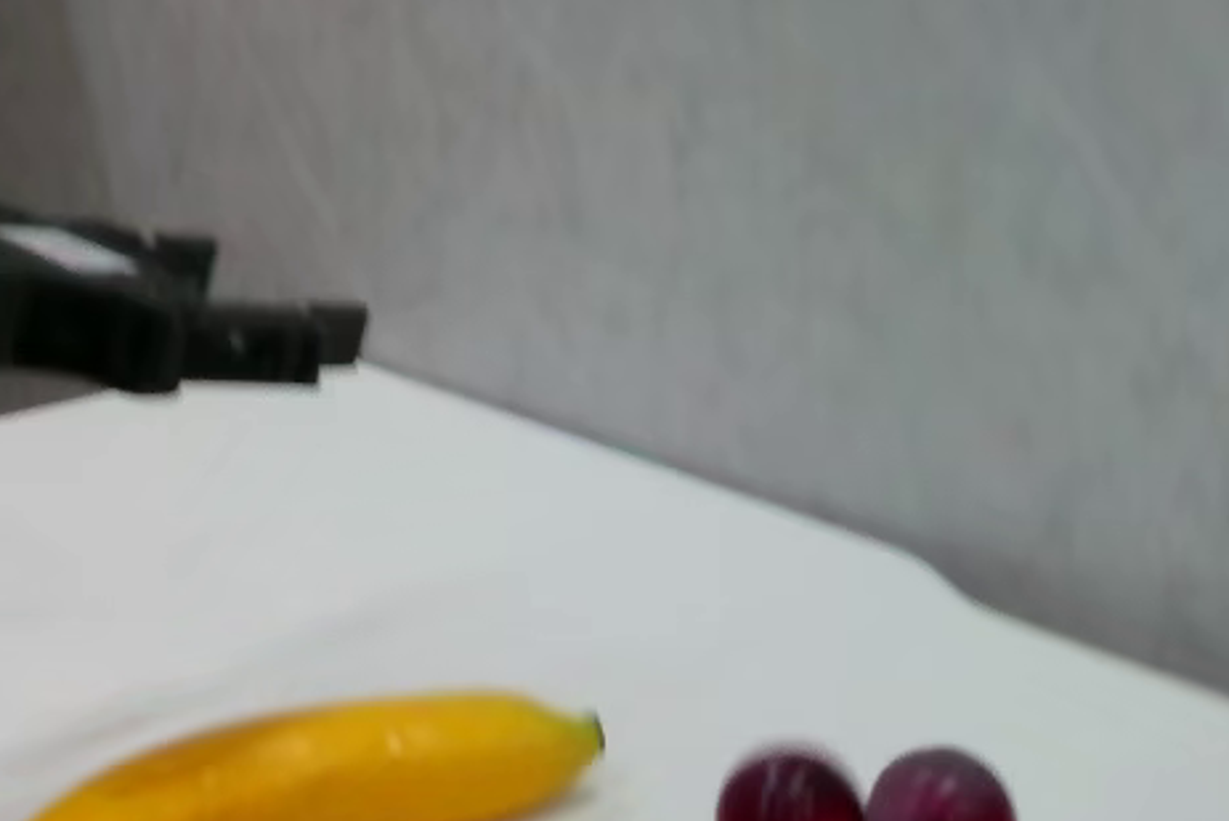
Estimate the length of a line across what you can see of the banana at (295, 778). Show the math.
True span ≈ 14.4 cm
Opposite edges: (67, 792), (594, 761)
Apparent span = √((594 − 67)² + (792 − 761)²) = 528 px
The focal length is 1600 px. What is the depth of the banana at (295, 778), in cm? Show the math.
Depth = focal length × true span ÷ apparent span = 1600 × 14.4 ÷ 528 = 43.6 cm
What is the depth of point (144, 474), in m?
0.724
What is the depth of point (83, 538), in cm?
65.4
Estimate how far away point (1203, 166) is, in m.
0.582
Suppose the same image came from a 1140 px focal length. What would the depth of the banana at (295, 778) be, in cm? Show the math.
Depth = focal length × true span ÷ apparent span = 1140 × 14.4 ÷ 528 = 31.1 cm
